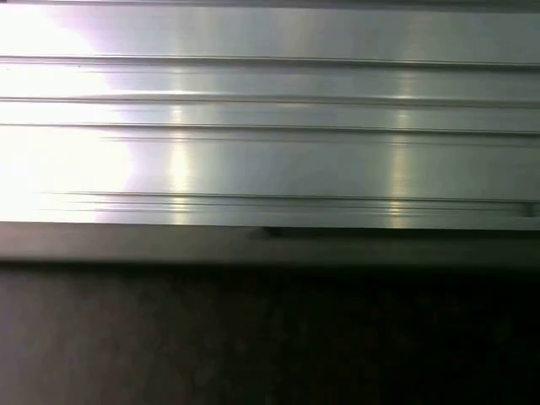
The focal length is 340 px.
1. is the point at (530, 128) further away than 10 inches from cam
no
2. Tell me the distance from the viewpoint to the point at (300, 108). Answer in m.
0.195 metres, roughly.
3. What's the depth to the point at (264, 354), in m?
Roughly 0.162 metres.
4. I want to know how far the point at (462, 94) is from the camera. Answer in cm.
Depth: 19.5 centimetres.
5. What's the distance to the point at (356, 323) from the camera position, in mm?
The depth is 162 millimetres.
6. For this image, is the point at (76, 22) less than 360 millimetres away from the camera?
yes
